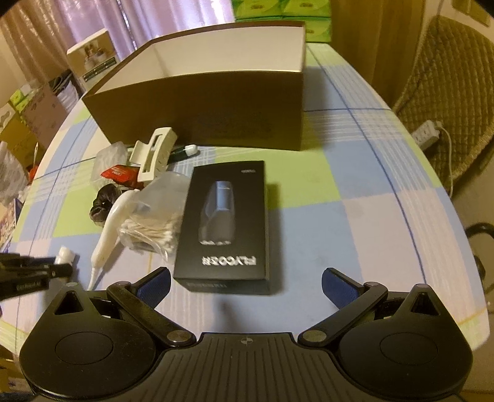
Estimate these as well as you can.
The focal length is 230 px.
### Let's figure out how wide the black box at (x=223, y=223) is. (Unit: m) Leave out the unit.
0.08

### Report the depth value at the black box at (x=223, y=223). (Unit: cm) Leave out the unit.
21

